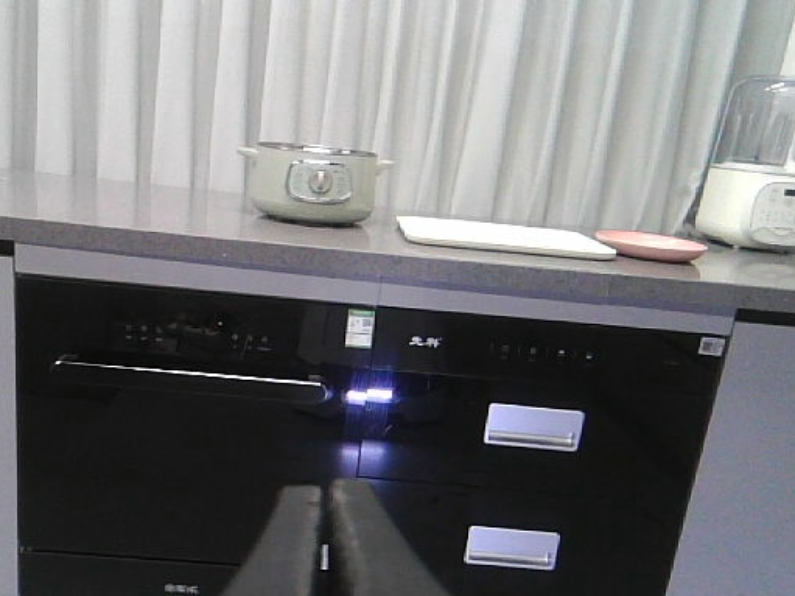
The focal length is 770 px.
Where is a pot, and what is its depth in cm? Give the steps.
Position in the image: (297, 182)
Endpoints: (249, 177), (373, 190)
Span in pixels = √((373 − 249)² + (190 − 177)²) = 125 px
True span ≈ 23.4 cm
Depth = focal length × true span ÷ span in pixels = 770 × 23.4 ÷ 125 = 144.1 cm
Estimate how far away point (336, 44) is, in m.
1.716
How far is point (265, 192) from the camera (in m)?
1.426
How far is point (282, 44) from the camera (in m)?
1.737
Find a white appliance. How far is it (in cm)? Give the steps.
Position in the image: (767, 162)
Endpoints: (753, 246), (776, 76)
Span in pixels = √((776 − 753)² + (246 − 76)²) = 172 px
True span ≈ 37.5 cm
Depth = focal length × true span ÷ span in pixels = 770 × 37.5 ÷ 172 = 167.9 cm
